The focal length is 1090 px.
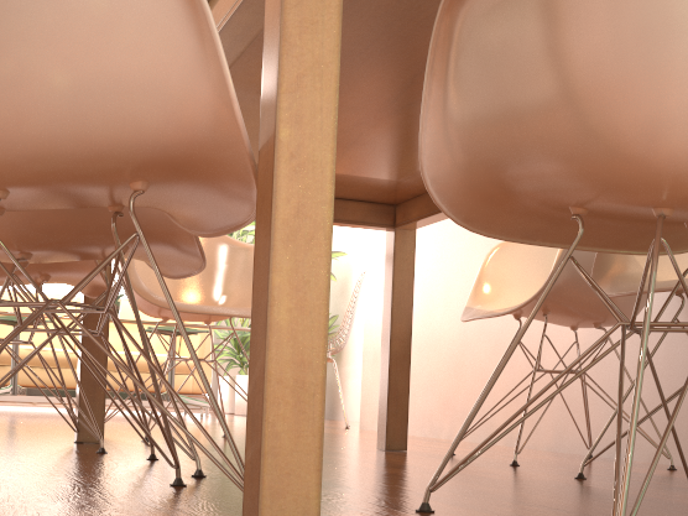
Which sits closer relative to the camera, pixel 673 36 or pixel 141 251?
pixel 673 36

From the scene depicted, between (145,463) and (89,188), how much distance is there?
3.33 ft

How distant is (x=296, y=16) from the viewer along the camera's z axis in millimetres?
1323

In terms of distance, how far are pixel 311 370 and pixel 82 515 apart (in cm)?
34

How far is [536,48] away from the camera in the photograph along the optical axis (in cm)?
134

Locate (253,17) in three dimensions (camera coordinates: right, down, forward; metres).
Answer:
(-0.13, -0.35, 1.65)

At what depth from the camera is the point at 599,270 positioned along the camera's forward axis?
2.55 meters

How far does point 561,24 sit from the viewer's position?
1.30m

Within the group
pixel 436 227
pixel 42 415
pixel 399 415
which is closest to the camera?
pixel 399 415

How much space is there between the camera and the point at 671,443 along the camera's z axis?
3.28 meters

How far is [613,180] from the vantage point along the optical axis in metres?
1.31

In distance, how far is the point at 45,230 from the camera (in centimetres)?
205

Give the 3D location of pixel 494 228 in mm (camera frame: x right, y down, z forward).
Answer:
(223, -43, 1627)

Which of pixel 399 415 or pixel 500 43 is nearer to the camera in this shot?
pixel 500 43

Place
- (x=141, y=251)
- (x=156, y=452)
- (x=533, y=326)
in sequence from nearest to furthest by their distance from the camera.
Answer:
(x=141, y=251) → (x=156, y=452) → (x=533, y=326)

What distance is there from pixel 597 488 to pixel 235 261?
2.12 meters

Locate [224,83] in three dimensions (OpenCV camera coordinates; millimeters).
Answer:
(-144, -209, 1359)

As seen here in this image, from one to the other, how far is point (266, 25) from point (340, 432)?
3.96m

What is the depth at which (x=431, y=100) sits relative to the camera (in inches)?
59.9

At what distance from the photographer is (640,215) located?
1.48 meters

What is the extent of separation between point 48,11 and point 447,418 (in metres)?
3.71

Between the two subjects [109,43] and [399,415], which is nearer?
[109,43]

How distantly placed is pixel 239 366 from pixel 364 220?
5.56 meters
